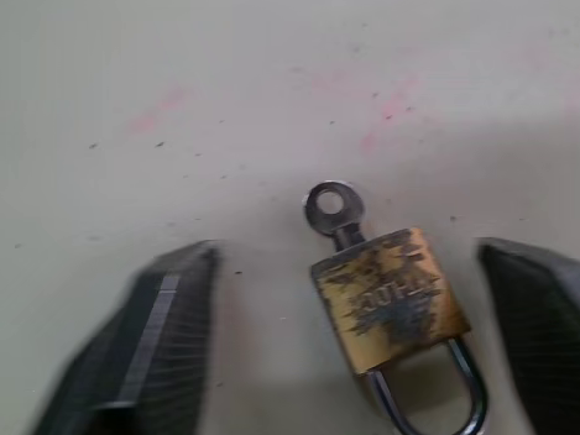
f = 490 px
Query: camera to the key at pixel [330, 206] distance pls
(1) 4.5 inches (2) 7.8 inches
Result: 1
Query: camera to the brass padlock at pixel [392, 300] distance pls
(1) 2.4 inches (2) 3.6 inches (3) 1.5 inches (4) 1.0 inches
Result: 2
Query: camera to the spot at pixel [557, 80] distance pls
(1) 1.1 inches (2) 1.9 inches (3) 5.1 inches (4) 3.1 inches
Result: 3
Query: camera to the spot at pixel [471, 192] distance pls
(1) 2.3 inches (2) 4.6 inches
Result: 2
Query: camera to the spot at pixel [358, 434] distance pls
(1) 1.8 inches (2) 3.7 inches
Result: 2
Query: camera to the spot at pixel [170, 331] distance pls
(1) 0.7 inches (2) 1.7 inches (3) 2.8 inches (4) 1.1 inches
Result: 3
